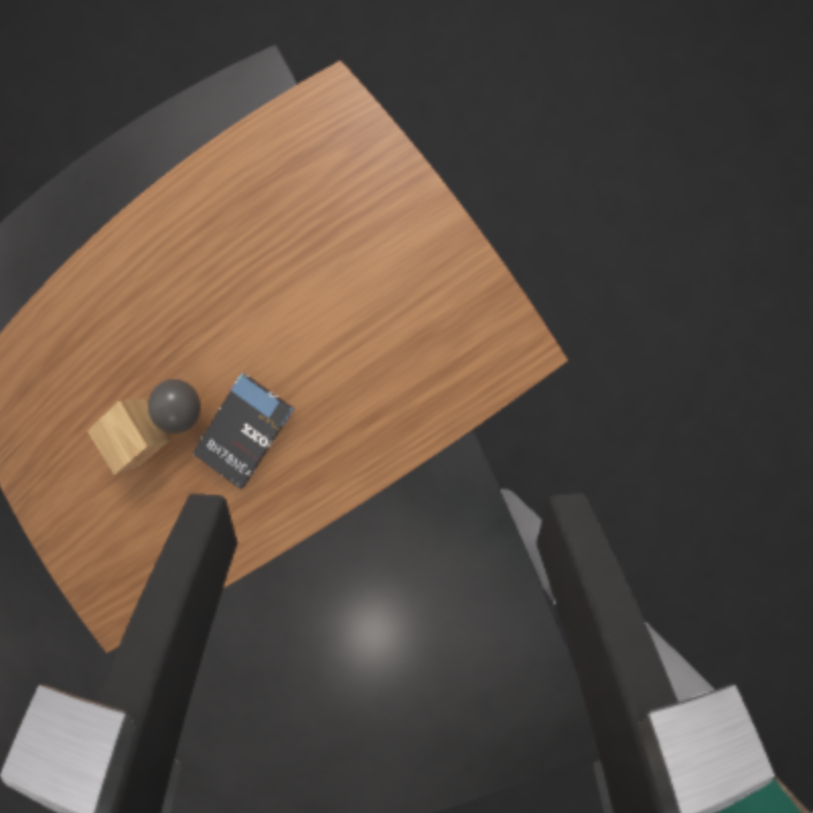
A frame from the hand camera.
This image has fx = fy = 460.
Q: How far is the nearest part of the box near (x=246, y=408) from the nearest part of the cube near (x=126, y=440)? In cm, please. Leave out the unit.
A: 2.5
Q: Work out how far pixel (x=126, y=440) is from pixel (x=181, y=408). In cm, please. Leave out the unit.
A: 5.3
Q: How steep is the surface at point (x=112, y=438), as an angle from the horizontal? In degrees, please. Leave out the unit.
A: 0
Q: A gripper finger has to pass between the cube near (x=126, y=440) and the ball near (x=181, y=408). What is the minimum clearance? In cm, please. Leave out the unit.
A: 0.7
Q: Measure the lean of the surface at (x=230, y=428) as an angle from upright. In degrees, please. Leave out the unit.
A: 90
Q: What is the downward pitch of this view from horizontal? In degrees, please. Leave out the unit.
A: 86
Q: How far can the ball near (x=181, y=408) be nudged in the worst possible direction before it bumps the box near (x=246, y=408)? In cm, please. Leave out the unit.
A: 1.0
